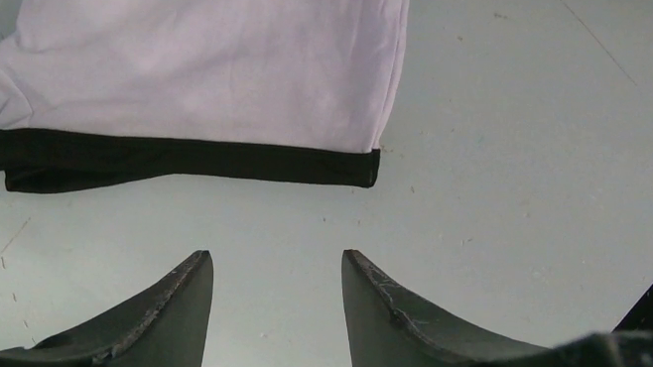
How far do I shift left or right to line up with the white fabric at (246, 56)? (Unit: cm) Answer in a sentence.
Lining my fingers up with the white fabric at (246, 56) takes a sideways move of 1.6cm to the left.

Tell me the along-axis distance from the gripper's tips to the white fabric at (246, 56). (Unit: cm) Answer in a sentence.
Counting only the direction the gripper points, the white fabric at (246, 56) is ahead of the jaw tips by 12.4cm.

